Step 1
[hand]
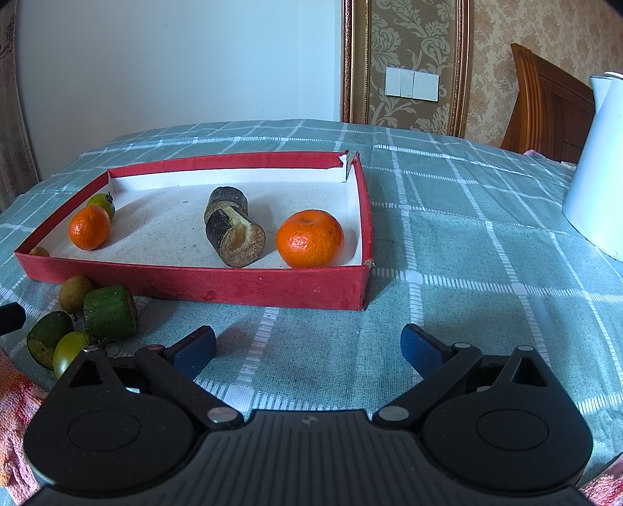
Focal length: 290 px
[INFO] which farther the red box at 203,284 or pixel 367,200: pixel 367,200
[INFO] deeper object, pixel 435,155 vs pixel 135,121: pixel 135,121
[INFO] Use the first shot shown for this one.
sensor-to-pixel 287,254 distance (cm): 18.8
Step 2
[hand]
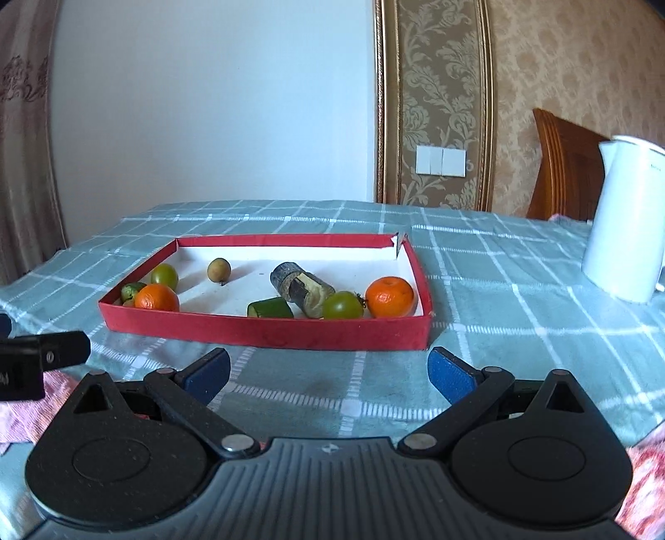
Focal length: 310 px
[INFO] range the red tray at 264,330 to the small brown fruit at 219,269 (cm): 13.4
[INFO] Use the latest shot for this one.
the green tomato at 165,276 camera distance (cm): 31.2
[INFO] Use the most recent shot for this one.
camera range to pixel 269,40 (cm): 76.2
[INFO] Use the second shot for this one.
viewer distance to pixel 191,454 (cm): 4.9
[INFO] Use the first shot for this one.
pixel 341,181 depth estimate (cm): 30.7
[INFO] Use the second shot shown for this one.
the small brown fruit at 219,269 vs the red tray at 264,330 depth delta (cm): 10.1
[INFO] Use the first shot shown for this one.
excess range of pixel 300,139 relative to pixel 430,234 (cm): 22.5
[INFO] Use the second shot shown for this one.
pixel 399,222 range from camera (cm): 56.9
